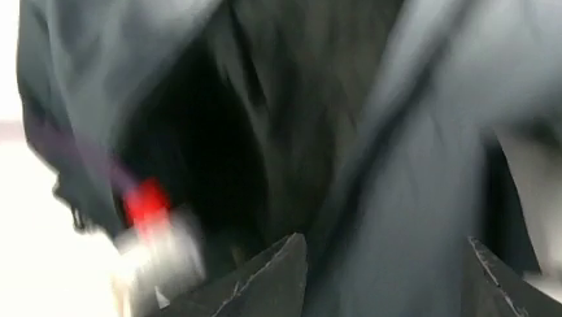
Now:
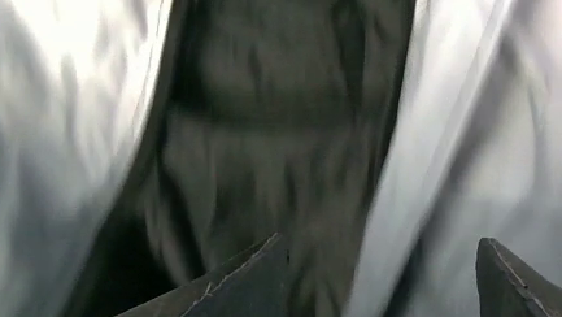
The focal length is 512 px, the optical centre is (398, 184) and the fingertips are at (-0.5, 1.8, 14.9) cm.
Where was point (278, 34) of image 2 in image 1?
out of view
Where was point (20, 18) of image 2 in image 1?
out of view
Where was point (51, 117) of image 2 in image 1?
out of view
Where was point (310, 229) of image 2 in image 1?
[339, 72]
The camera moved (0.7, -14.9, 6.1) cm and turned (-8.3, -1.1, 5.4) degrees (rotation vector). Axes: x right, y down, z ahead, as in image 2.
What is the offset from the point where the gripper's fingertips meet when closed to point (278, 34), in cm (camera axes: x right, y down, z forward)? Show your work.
Match in image 1: out of view, so can't triangulate
Depth by eye: about 27.4 cm
Right of the camera = (x - centre x) * depth / focal length = (278 - 398) * 27.4 / 512 = -6.4 cm
Down from the camera = (y - centre y) * depth / focal length = (34 - 184) * 27.4 / 512 = -8.0 cm
From the fingertips = (right, down, depth) - fingertips = (-6.4, -8.0, 27.4) - (-0.5, 1.8, 14.9) = (-5.9, -9.8, 12.5) cm
Between the fingers? no
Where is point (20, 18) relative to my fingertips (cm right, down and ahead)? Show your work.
Match in image 1: out of view, so can't triangulate
Depth by eye: about 26.7 cm
Right of the camera: about -20.0 cm
Down from the camera: about -8.8 cm
From the fingertips = (right, down, depth) - fingertips = (-20.0, -8.8, 26.7) - (-0.5, 1.8, 14.9) = (-19.5, -10.6, 11.8) cm
Between the fingers? no
